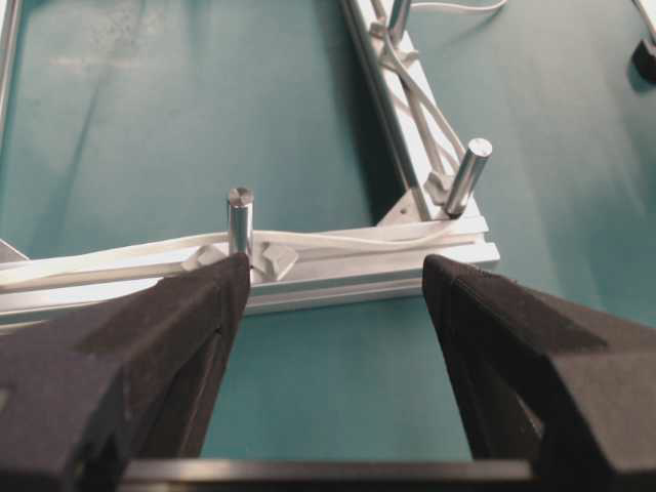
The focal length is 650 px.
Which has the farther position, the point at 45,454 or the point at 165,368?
the point at 165,368

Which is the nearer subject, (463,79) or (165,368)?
(165,368)

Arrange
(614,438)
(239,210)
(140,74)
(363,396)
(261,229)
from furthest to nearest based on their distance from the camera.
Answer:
(140,74), (261,229), (363,396), (239,210), (614,438)

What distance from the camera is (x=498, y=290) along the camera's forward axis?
0.407ft

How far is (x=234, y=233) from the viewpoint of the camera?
0.307m

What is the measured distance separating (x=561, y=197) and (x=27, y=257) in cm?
32.1

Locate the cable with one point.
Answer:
[338,241]

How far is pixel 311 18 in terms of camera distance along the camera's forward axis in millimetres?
509

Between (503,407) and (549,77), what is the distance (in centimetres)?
42.3

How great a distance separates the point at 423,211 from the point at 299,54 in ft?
0.589

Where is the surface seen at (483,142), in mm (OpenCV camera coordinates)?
(84, -50, 328)

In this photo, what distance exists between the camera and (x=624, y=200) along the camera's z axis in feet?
1.396

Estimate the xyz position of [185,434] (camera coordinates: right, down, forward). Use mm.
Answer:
(-25, 37, 125)

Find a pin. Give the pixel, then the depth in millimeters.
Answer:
[241, 217], 297 millimeters

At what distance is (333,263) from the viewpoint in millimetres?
341

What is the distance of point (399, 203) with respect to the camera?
37.5 cm

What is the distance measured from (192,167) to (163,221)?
45 mm

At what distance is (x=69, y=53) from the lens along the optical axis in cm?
46.0

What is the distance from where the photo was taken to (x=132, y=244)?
0.369 m
